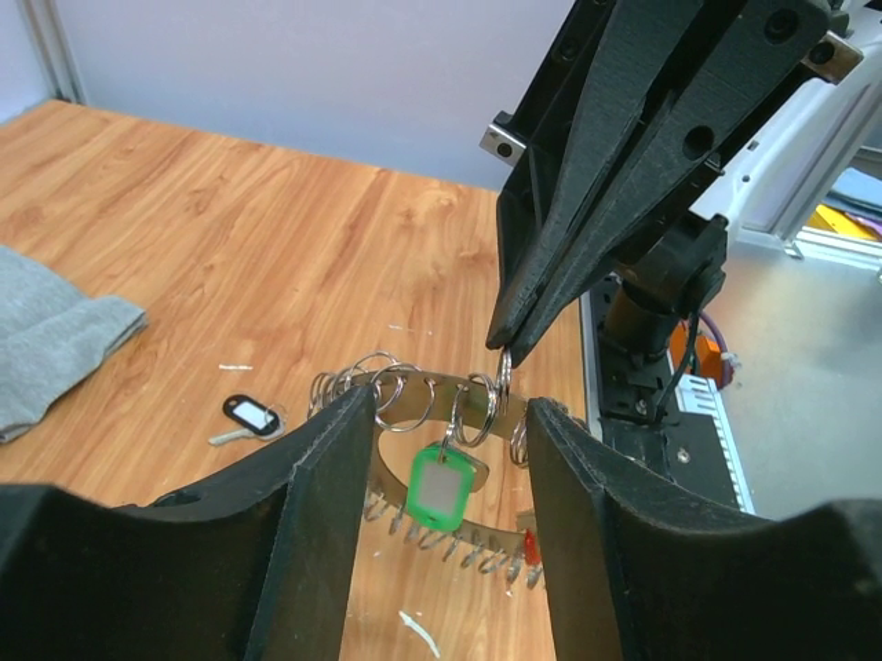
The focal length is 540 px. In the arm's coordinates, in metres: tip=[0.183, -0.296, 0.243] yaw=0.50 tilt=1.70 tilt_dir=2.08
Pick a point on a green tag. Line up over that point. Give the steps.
Green tag: pixel (438, 489)
Going straight down, the gripper lands at: (432, 480)
Gap right in the picture ≈ 0.003 m
Gap up in the picture ≈ -0.001 m
Picture right, in the arm's axes = (cos(yaw), sin(yaw)) = (cos(0.50), sin(0.50)) = (0.878, 0.479)
Picture up, in the arm's axes = (-sin(yaw), cos(yaw)) = (-0.479, 0.878)
Move = gap right · picture right + gap up · picture up = 0.003 · (0.878, 0.479) + (-0.001) · (-0.479, 0.878) = (0.003, 0.001) m
New position = tip + move = (0.183, -0.296) + (0.003, 0.001) = (0.186, -0.295) m
Length of the move = √(0.003² + 0.001²) = 0.003 m
Lined up before the move (within 0.02 m)? 0.003 < 0.02, so yes
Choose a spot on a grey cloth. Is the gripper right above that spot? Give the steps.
Grey cloth: pixel (59, 333)
Going straight down, the gripper lands at: (432, 480)
Gap right in the picture ≈ -0.284 m
Gap up in the picture ≈ 0.201 m
Picture right, in the arm's axes = (cos(yaw), sin(yaw)) = (cos(0.50), sin(0.50)) = (0.878, 0.479)
Picture up, in the arm's axes = (-sin(yaw), cos(yaw)) = (-0.479, 0.878)
Move = gap right · picture right + gap up · picture up = -0.284 · (0.878, 0.479) + 0.201 · (-0.479, 0.878) = (-0.346, 0.040) m
New position = tip + move = (0.183, -0.296) + (-0.346, 0.040) = (-0.163, -0.256) m
Length of the move = √((-0.346)² + 0.040²) = 0.348 m
Lined up (within 0.02 m)? 0.348 ≥ 0.02, so no
